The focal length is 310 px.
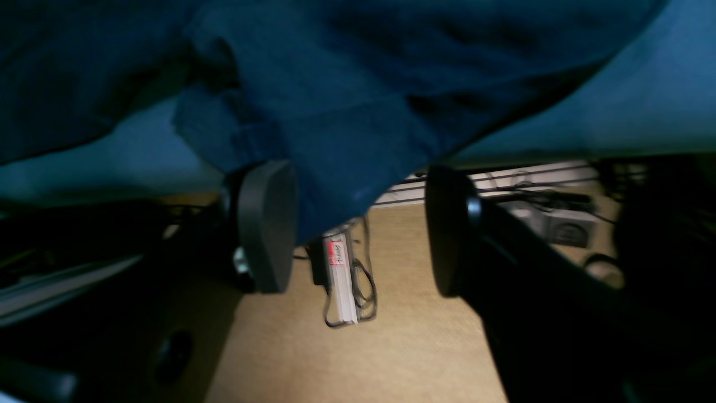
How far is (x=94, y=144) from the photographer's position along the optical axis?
0.658 feet

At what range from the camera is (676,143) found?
10.9 cm

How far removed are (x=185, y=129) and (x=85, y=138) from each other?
0.311 feet

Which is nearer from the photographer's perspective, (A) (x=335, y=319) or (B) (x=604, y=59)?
(B) (x=604, y=59)

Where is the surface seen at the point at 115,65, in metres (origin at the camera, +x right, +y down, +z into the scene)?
(-0.139, -0.078, 0.174)

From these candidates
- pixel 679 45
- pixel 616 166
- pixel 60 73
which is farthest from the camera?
pixel 616 166

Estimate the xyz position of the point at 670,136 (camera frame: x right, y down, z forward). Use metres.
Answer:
(0.111, -0.023, 0.107)

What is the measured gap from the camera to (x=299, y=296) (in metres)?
1.068

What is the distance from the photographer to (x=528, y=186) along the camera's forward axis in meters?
0.714

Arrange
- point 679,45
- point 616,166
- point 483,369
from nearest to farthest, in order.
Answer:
point 679,45, point 616,166, point 483,369

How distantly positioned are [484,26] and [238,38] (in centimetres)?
10.9

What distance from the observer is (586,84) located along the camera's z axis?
10.7cm

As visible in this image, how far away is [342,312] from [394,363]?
241mm

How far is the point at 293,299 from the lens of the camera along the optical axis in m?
1.077

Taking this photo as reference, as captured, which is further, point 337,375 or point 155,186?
point 337,375

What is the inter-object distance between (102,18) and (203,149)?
10.6 centimetres

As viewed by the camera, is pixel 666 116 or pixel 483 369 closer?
pixel 666 116

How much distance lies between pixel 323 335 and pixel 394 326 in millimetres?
267

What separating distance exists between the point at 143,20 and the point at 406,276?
2.799ft

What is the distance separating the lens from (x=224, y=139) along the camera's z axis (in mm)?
156

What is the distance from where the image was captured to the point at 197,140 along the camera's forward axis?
16.2cm

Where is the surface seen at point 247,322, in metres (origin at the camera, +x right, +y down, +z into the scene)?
(-0.422, 0.459, 1.164)

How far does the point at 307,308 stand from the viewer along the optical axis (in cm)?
106.5
